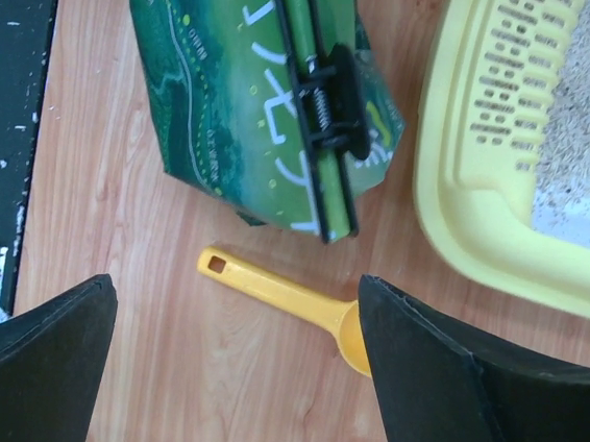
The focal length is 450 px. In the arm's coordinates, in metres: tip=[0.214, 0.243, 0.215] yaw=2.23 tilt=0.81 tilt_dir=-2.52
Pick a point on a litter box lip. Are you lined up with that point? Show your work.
Litter box lip: at (578, 279)
Spot straight below the gripper: (222, 239)
Offset right in the picture ~ 0.199 m
Offset up in the picture ~ -0.016 m
Picture right, in the arm's axes = (cos(yaw), sin(yaw)) = (cos(2.23), sin(2.23)) = (-0.612, 0.790)
Picture up, in the arm's axes = (-sin(yaw), cos(yaw)) = (-0.790, -0.612)
Move = offset right * picture right + offset up * picture up = 0.199 * (-0.612, 0.790) + (-0.016) * (-0.790, -0.612) = (-0.109, 0.167) m
Target = tip + move = (0.214, 0.243) + (-0.109, 0.167) = (0.105, 0.410) m
Distance to move = sqrt((-0.109)**2 + 0.167**2) = 0.199 m
Lined up (within 0.02 m)? 0.199 >= 0.02, so no
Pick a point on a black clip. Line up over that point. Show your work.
Black clip: at (328, 102)
Spot straight below the gripper: (222, 239)
Offset right in the picture ~ 0.035 m
Offset up in the picture ~ 0.060 m
Picture right, in the arm's axes = (cos(yaw), sin(yaw)) = (cos(2.23), sin(2.23)) = (-0.612, 0.790)
Picture up, in the arm's axes = (-sin(yaw), cos(yaw)) = (-0.790, -0.612)
Move = offset right * picture right + offset up * picture up = 0.035 * (-0.612, 0.790) + 0.060 * (-0.790, -0.612) = (-0.069, -0.009) m
Target = tip + move = (0.214, 0.243) + (-0.069, -0.009) = (0.145, 0.234) m
Distance to move = sqrt((-0.069)**2 + (-0.009)**2) = 0.070 m
Lined up already (within 0.02 m)? 0.070 >= 0.02, so no
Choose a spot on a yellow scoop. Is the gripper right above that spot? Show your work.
Yellow scoop: at (328, 313)
Spot straight below the gripper: (222, 239)
Offset right in the picture ~ 0.075 m
Offset up in the picture ~ -0.049 m
Picture right, in the arm's axes = (cos(yaw), sin(yaw)) = (cos(2.23), sin(2.23)) = (-0.612, 0.790)
Picture up, in the arm's axes = (-sin(yaw), cos(yaw)) = (-0.790, -0.612)
Move = offset right * picture right + offset up * picture up = 0.075 * (-0.612, 0.790) + (-0.049) * (-0.790, -0.612) = (-0.007, 0.089) m
Target = tip + move = (0.214, 0.243) + (-0.007, 0.089) = (0.207, 0.332) m
Distance to move = sqrt((-0.007)**2 + 0.089**2) = 0.089 m
Lined up (within 0.02 m)? 0.089 >= 0.02, so no
